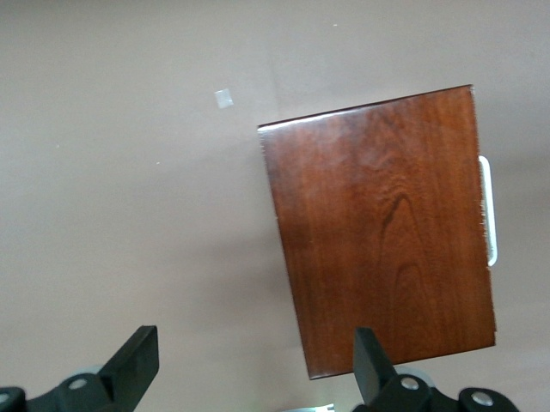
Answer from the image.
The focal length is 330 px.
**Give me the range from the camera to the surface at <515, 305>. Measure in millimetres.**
654 millimetres

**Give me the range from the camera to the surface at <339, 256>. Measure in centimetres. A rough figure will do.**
42 centimetres

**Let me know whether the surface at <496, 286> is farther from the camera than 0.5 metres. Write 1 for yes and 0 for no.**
1

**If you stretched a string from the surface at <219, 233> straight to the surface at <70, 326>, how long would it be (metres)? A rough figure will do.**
0.35 metres

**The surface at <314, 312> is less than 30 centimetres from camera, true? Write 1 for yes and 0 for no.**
0

